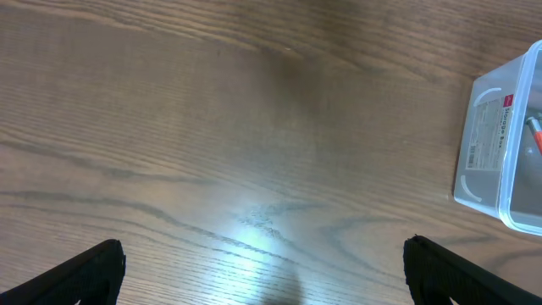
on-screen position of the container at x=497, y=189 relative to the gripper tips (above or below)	above
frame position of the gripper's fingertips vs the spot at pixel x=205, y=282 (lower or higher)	higher
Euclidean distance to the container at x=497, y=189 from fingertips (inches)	10
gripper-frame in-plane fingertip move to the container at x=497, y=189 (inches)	right by 8 and down by 3
